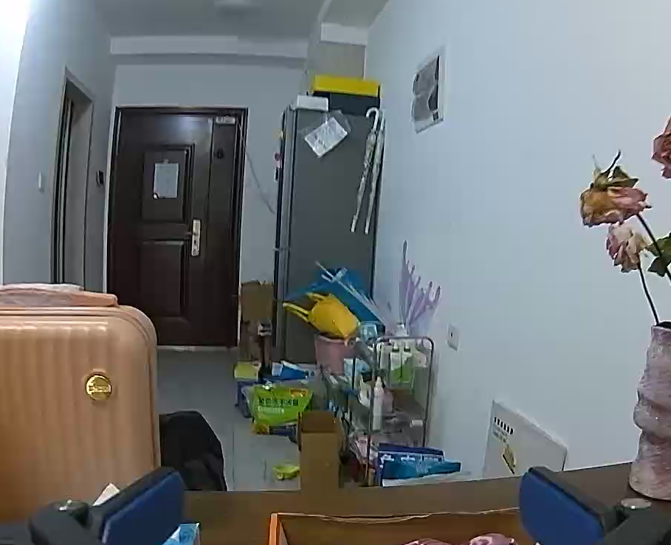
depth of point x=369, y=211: 125.4 inches.
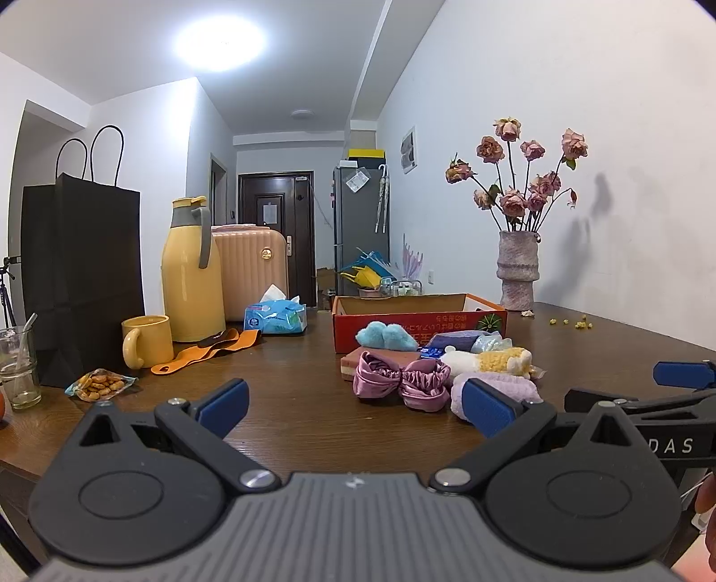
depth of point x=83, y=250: 15.3 inches.
